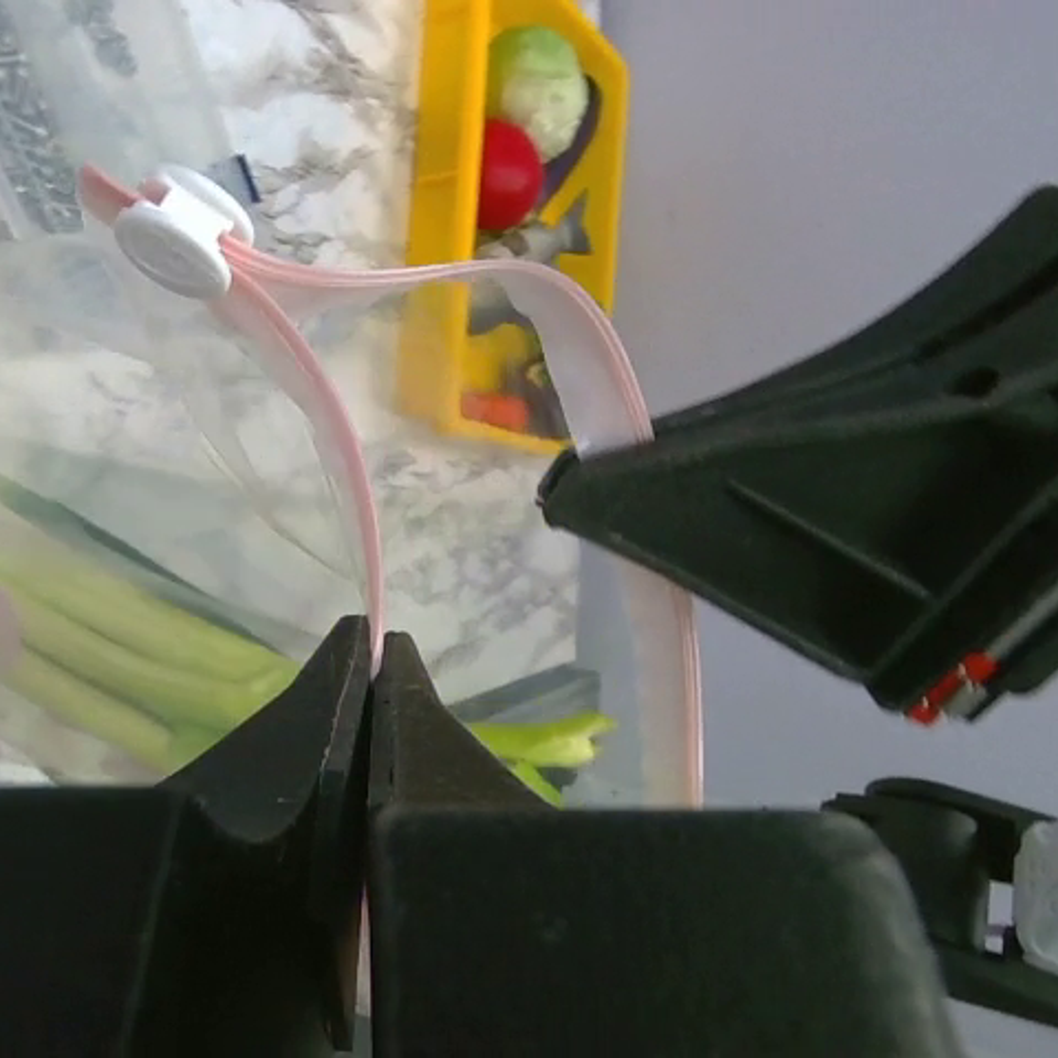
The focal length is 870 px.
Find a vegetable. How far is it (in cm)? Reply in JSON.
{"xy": [512, 166], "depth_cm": 63.6}
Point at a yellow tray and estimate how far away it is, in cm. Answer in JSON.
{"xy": [441, 364], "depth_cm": 62.4}
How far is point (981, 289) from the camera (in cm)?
17.2
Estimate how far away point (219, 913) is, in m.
0.05
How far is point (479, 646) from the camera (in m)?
0.78
